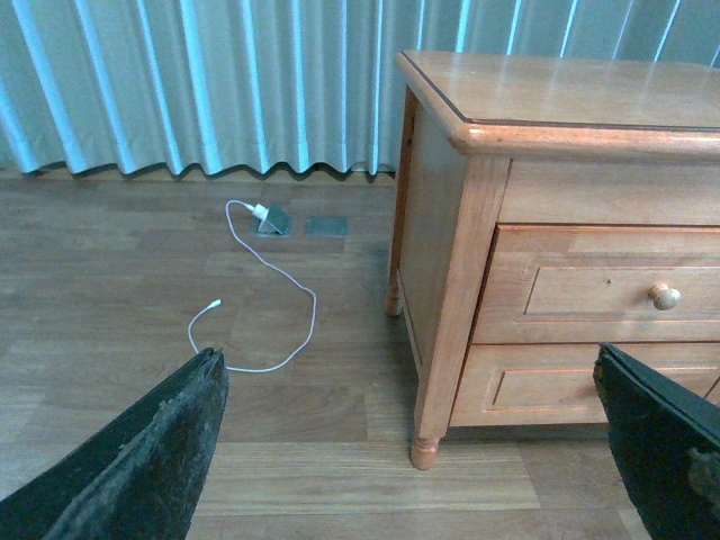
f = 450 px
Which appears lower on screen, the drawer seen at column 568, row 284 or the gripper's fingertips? The gripper's fingertips.
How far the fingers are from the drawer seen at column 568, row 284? 16.4 in.
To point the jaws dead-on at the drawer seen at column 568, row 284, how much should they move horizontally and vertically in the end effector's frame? 8.2 in to the right / 6.7 in down.
